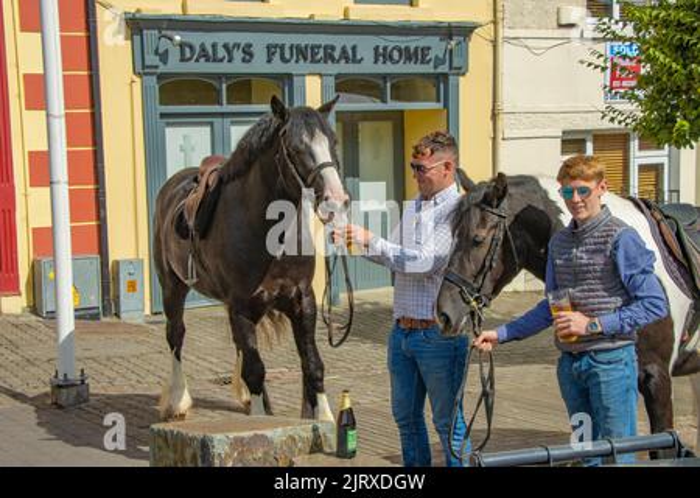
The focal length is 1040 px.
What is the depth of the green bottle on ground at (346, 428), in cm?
465.6
